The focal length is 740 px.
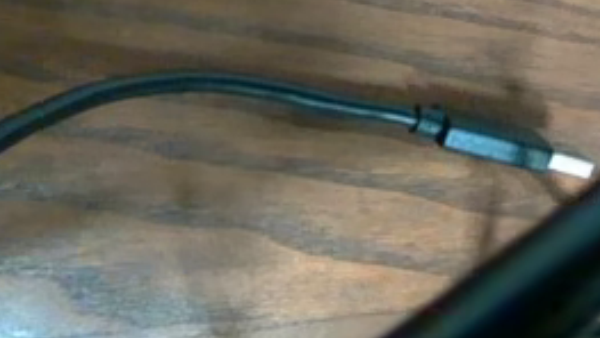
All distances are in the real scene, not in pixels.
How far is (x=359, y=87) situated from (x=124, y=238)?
61 millimetres

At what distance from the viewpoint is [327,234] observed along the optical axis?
0.169 m

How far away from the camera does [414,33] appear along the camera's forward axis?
0.568 feet

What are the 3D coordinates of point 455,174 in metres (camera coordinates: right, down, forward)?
(0.039, 0.001, 0.182)

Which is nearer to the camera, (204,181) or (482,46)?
(204,181)

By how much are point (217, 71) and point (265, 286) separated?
48 mm

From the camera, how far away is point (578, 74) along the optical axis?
19.4cm

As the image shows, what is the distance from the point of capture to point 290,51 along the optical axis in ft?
0.530

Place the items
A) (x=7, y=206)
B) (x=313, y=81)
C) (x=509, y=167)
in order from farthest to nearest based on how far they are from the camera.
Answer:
(x=509, y=167) > (x=313, y=81) > (x=7, y=206)

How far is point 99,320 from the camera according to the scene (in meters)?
0.150

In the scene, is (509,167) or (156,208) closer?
(156,208)

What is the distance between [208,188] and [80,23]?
0.135 feet

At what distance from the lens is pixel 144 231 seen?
0.152 m

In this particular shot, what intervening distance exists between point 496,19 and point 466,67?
0.048ft

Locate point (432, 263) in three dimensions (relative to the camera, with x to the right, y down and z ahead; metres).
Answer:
(0.033, 0.023, 0.181)

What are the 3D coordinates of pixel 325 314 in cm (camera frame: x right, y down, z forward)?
(0.6, 3.3, 17.1)

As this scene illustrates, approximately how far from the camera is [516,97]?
0.187m

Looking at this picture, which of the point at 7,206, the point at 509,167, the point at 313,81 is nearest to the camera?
the point at 7,206

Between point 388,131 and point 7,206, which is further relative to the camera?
point 388,131

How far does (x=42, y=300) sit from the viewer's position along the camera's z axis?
0.146 metres

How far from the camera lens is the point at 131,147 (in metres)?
0.150

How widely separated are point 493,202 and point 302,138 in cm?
5.6

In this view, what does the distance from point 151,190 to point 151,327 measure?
0.029m
